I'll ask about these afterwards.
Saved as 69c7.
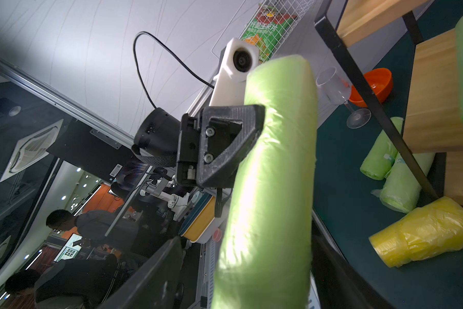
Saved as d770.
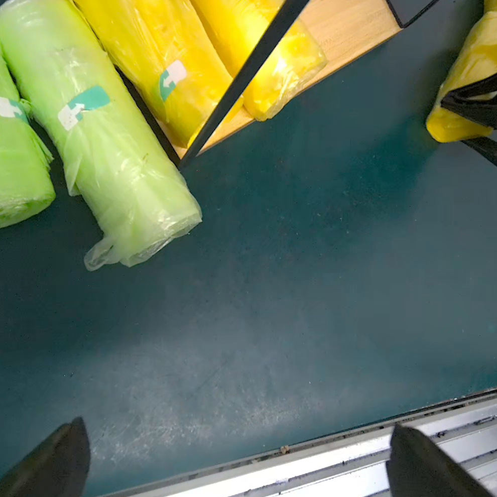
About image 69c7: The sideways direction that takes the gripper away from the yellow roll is left.
